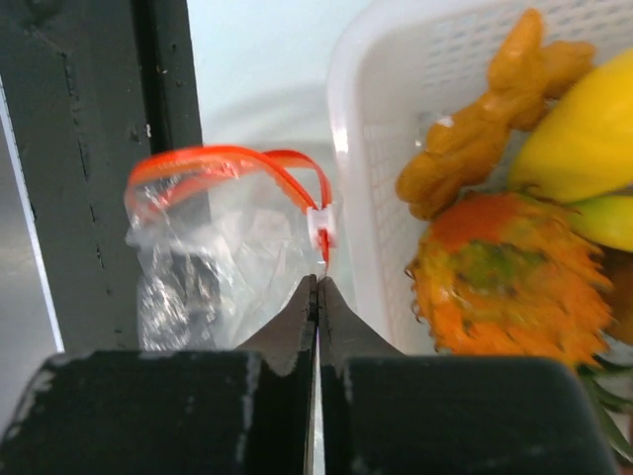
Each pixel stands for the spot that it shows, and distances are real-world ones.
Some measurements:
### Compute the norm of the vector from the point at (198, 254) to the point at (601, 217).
27.3 centimetres

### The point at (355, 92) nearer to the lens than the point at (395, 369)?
No

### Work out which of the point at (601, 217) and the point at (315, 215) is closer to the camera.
The point at (315, 215)

